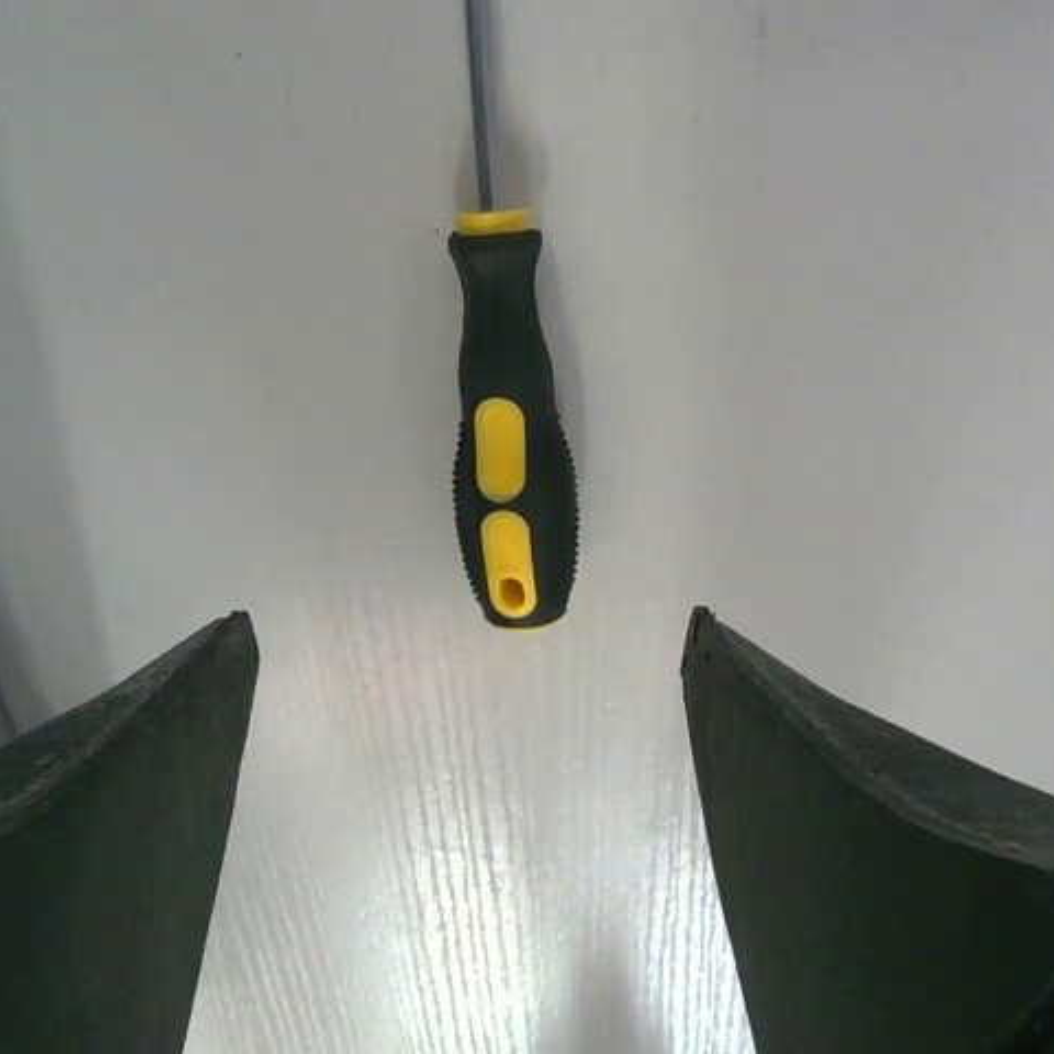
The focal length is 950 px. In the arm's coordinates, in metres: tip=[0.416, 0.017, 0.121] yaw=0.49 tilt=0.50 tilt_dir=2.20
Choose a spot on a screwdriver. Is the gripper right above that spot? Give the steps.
Screwdriver: at (506, 464)
Where the gripper would land: (493, 474)
Error right in the picture ≈ 0.002 m
Error up in the picture ≈ 0.002 m
Picture right, in the arm's axes = (cos(yaw), sin(yaw)) = (cos(0.49), sin(0.49)) = (0.882, 0.471)
Picture up, in the arm's axes = (-sin(yaw), cos(yaw)) = (-0.471, 0.882)
Move = error right * picture right + error up * picture up = 0.002 * (0.882, 0.471) + 0.002 * (-0.471, 0.882) = (0.001, 0.003) m
Goal = tip + move = (0.416, 0.017) + (0.001, 0.003) = (0.417, 0.020) m
Distance to move = sqrt(0.001^2 + 0.003^2) = 0.003 m
Lined up (within 0.02 m)? 0.003 < 0.02, so yes
